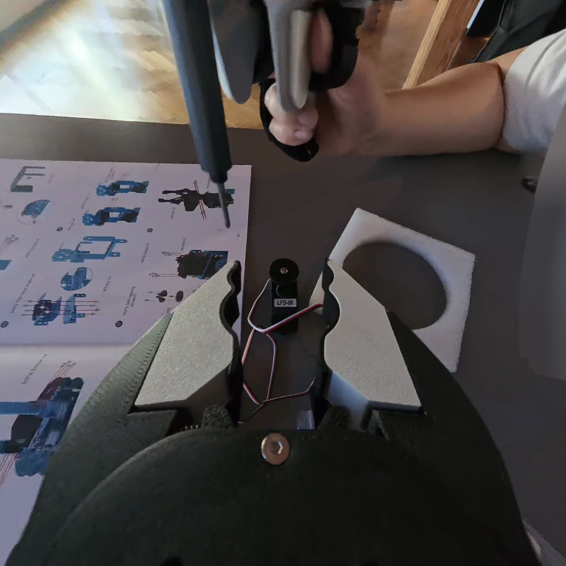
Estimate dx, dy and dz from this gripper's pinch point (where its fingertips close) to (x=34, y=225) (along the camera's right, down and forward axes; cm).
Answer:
(-23.8, -4.1, 7.6)

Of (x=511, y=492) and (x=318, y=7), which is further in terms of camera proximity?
(x=318, y=7)

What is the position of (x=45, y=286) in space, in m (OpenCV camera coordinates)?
(-0.198, 0.003, 0.198)

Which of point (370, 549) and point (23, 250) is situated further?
point (23, 250)

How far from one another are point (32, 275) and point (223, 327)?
22.5 centimetres

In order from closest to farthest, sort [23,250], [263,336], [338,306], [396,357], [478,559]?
[478,559] < [396,357] < [338,306] < [263,336] < [23,250]

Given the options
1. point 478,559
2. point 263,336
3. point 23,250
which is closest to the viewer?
point 478,559

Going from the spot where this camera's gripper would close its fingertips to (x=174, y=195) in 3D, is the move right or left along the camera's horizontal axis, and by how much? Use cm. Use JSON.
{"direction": "left", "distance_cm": 11.6}

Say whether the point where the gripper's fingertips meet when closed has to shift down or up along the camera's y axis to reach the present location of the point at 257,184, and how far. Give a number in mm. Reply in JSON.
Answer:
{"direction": "up", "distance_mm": 97}

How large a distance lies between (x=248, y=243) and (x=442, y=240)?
0.195 m

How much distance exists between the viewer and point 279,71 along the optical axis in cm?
11.7

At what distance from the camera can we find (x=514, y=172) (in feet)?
0.967

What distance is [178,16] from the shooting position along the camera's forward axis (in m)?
0.083

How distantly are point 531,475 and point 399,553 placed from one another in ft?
0.664

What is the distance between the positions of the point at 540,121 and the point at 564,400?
27.8 cm

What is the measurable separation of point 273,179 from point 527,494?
0.326m

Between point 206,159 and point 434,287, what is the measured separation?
0.212 metres

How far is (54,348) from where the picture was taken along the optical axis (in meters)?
0.176

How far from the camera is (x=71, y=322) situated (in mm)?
185

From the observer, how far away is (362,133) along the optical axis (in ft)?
0.683

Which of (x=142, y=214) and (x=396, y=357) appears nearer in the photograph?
(x=396, y=357)

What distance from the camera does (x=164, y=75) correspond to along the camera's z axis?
241.5cm

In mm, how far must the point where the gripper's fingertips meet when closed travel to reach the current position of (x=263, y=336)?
69

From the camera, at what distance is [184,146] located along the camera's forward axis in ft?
0.960

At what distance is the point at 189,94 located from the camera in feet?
0.328

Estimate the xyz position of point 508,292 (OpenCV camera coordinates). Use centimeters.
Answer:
(20.5, 0.9, 21.6)

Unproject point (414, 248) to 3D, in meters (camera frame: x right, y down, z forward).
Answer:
(0.126, -0.033, 0.227)
